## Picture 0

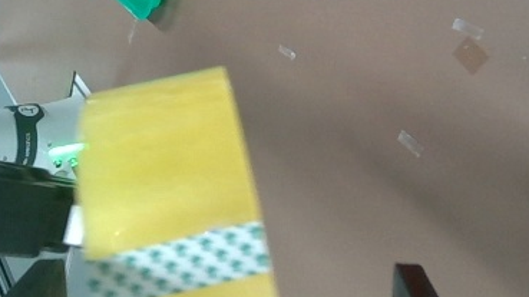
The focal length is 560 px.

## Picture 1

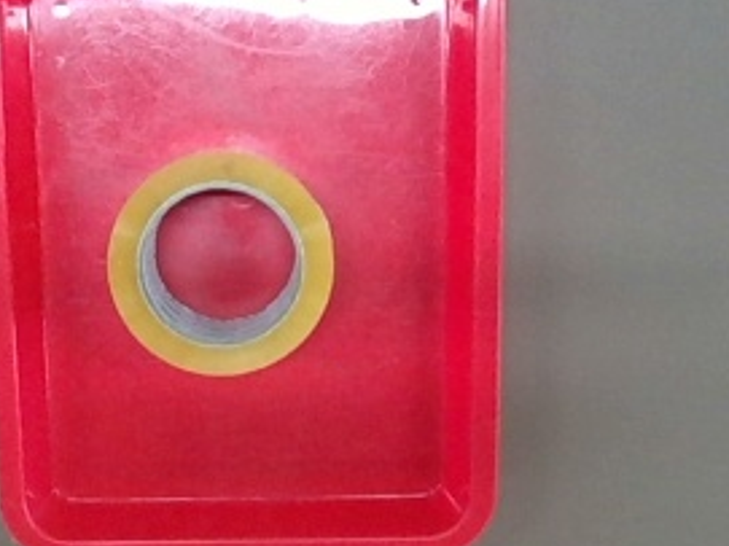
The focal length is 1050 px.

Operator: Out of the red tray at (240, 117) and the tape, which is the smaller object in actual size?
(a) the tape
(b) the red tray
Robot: (a) the tape
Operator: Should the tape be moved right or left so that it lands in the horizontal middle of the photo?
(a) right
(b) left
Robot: (a) right
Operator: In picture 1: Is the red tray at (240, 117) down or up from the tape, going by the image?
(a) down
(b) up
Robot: (b) up
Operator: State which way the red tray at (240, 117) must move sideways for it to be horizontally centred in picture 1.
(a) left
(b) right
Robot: (b) right
